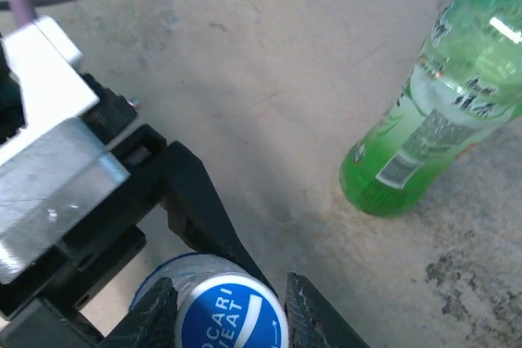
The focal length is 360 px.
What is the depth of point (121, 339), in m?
0.063
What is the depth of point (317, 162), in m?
0.332
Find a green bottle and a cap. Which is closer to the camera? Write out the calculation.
Green bottle: pixel (461, 93), depth ≈ 18.5 cm
Cap: pixel (231, 326), depth ≈ 8.9 cm
Depths: 8.9 < 18.5
Closer to the camera: cap
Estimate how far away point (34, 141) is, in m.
0.092
